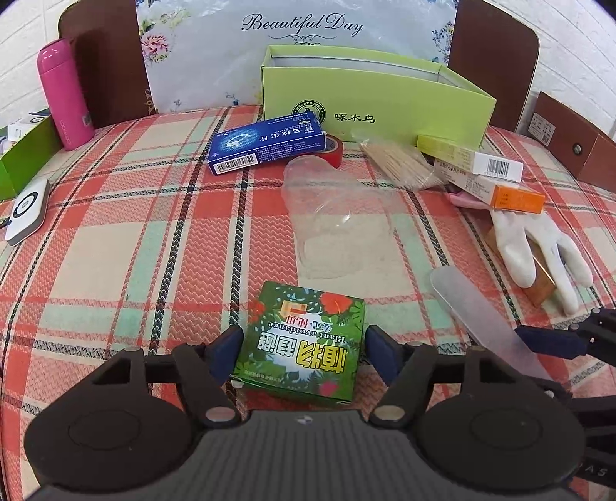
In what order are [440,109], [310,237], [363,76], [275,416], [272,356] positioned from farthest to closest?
[440,109] > [363,76] > [310,237] > [272,356] > [275,416]

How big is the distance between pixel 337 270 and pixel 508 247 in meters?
0.139

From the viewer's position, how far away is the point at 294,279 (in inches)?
7.52

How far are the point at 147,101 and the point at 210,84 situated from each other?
0.114 meters

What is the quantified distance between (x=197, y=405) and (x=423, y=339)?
14.3cm

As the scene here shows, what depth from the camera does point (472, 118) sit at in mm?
274

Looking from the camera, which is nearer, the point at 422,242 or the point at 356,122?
the point at 422,242

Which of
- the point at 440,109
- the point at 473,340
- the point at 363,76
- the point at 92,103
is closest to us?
the point at 473,340

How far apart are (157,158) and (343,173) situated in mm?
206

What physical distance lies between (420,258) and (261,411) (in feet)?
0.582

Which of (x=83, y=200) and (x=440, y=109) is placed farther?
(x=440, y=109)

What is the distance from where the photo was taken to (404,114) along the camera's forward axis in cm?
27.7

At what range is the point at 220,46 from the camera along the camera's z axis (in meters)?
0.318

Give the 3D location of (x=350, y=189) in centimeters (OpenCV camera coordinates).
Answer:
(4.3, -6.5, 25.2)

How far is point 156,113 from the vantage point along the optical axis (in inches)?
15.30

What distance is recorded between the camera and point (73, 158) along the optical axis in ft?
0.969

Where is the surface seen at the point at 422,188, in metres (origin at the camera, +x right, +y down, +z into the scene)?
(0.115, -0.071, 0.255)

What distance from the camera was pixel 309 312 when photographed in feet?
0.478

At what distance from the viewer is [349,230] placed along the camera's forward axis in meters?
0.220

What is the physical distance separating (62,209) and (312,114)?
11.39 inches

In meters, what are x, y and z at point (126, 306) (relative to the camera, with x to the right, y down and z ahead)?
(-0.121, 0.031, 0.168)

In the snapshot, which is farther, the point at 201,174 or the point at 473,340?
the point at 201,174

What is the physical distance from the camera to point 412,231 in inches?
8.72
